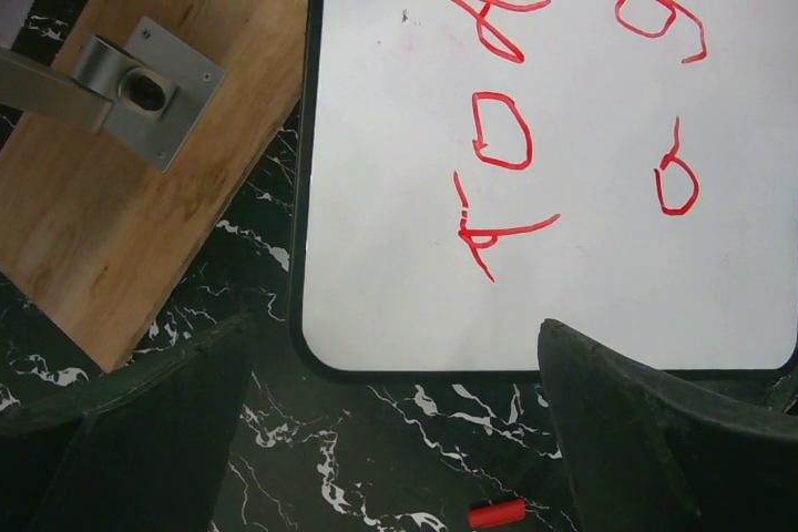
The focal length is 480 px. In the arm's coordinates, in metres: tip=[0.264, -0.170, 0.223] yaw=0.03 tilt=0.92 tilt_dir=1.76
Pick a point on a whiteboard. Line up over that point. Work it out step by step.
Whiteboard: at (611, 133)
Going straight down, the gripper lands at: (419, 316)
Gap right in the picture ≈ 0.087 m
Gap up in the picture ≈ 0.087 m
Picture right, in the arm's axes = (cos(yaw), sin(yaw)) = (cos(0.03), sin(0.03)) = (1.000, 0.030)
Picture up, in the arm's axes = (-sin(yaw), cos(yaw)) = (-0.030, 1.000)
Move = gap right * picture right + gap up * picture up = 0.087 * (1.000, 0.030) + 0.087 * (-0.030, 1.000) = (0.084, 0.090) m
Goal = tip + move = (0.264, -0.170) + (0.084, 0.090) = (0.348, -0.080) m
Distance to move = sqrt(0.084^2 + 0.090^2) = 0.123 m
Lined up already (within 0.02 m)? 0.123 >= 0.02, so no
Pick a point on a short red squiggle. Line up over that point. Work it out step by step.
Short red squiggle: at (669, 157)
Going straight down, the gripper lands at: (419, 316)
Gap right in the picture ≈ 0.119 m
Gap up in the picture ≈ 0.079 m
Picture right, in the arm's axes = (cos(yaw), sin(yaw)) = (cos(0.03), sin(0.03)) = (1.000, 0.030)
Picture up, in the arm's axes = (-sin(yaw), cos(yaw)) = (-0.030, 1.000)
Move = gap right * picture right + gap up * picture up = 0.119 * (1.000, 0.030) + 0.079 * (-0.030, 1.000) = (0.117, 0.083) m
Goal = tip + move = (0.264, -0.170) + (0.117, 0.083) = (0.381, -0.087) m
Distance to move = sqrt(0.117^2 + 0.083^2) = 0.143 m
Lined up already (within 0.02 m)? 0.143 >= 0.02, so no
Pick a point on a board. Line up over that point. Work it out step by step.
Board: at (88, 224)
Going straight down, the gripper lands at: (419, 316)
Gap right in the picture ≈ -0.320 m
Gap up in the picture ≈ 0.065 m
Picture right, in the arm's axes = (cos(yaw), sin(yaw)) = (cos(0.03), sin(0.03)) = (1.000, 0.030)
Picture up, in the arm's axes = (-sin(yaw), cos(yaw)) = (-0.030, 1.000)
Move = gap right * picture right + gap up * picture up = -0.320 * (1.000, 0.030) + 0.065 * (-0.030, 1.000) = (-0.322, 0.055) m
Goal = tip + move = (0.264, -0.170) + (-0.322, 0.055) = (-0.058, -0.115) m
Distance to move = sqrt((-0.322)^2 + 0.055^2) = 0.327 m
Lined up already (within 0.02 m)? 0.327 >= 0.02, so no
